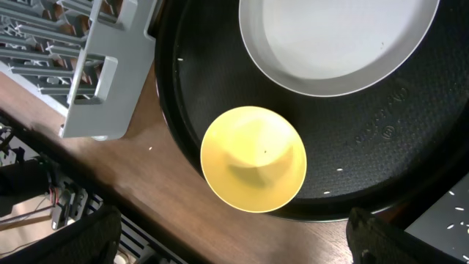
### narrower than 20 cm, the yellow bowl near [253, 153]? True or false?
true

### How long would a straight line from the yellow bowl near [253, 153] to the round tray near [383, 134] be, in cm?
14.9 cm

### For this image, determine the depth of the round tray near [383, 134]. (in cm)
26.0 cm

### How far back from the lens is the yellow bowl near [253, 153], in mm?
307 mm

